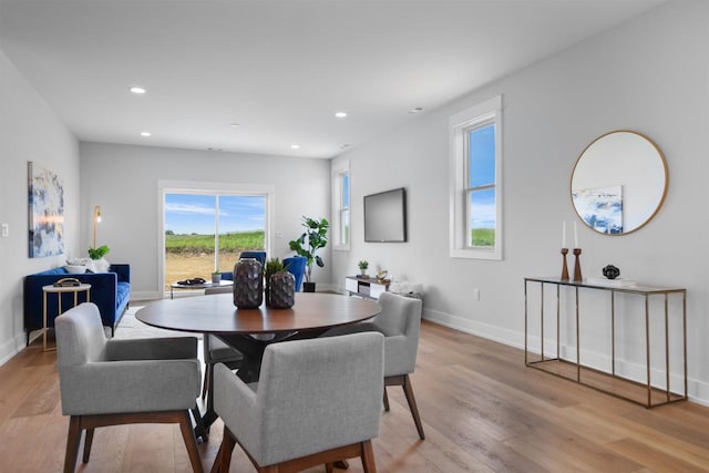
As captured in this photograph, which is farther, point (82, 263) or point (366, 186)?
point (366, 186)

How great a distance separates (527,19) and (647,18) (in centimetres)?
80

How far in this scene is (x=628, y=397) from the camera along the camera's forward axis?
292 centimetres

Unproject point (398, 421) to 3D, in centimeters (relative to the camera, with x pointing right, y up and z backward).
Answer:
(24, -103, -257)

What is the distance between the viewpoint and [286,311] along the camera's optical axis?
2.13m

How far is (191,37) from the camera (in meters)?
3.52

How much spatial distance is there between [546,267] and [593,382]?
106 centimetres

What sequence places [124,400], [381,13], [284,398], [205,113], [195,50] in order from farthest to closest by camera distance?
1. [205,113]
2. [195,50]
3. [381,13]
4. [124,400]
5. [284,398]

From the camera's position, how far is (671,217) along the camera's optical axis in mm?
3012

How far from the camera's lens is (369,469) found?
157cm

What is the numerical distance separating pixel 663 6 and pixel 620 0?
306 mm

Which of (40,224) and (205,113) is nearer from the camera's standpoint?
(40,224)

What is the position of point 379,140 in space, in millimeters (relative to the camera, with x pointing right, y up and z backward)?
(370, 1431, -6844)

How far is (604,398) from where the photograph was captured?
2.93 m

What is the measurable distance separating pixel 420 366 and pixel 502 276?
54.0 inches

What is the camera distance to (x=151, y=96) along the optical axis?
4.95 metres

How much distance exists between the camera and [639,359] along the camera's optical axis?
10.5 ft

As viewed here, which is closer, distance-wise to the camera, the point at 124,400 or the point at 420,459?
the point at 124,400

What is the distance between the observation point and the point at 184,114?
5.62 meters

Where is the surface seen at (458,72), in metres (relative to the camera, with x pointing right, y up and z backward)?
(0.95, 1.51, -4.25)

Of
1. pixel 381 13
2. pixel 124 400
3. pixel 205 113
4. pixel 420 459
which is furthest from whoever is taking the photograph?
pixel 205 113

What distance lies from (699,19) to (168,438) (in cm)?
395

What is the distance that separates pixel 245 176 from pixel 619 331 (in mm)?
6467
